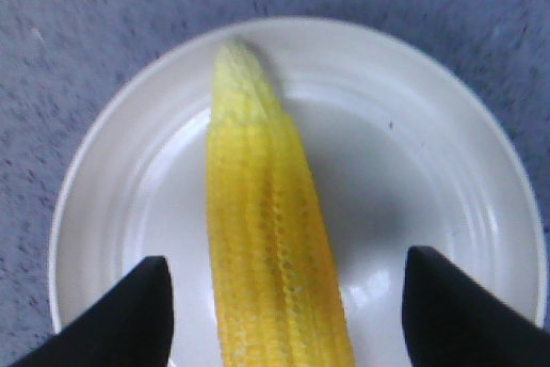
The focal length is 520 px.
1. How far left or right should I steer the arm to line up with the white plate @ <416, 165>? Give it in inches. Use a full sentence.
The side-to-side move that centers the gripper on the white plate @ <416, 165> is 2.2 inches to the right.
2. Horizontal and vertical move so the jaws point at the cob @ <288, 352>? Give it in inches. Use a full sentence.
The gripper is lined up with the cob @ <288, 352> once it moves 0.0 inches to the right and 2.3 inches down.
3. Along the gripper's forward direction, how far do the fingertips have left to the cob @ <288, 352>? Give it in inches. Use a full sentence.
For the fingertips to be even with the cob @ <288, 352>, the arm must advance 1.7 inches.
4. So how far away from us is the white plate @ <416, 165> in this picture? Give it in inches. Use a full sentence.
The distance from the camera to the white plate @ <416, 165> is 8.8 inches.
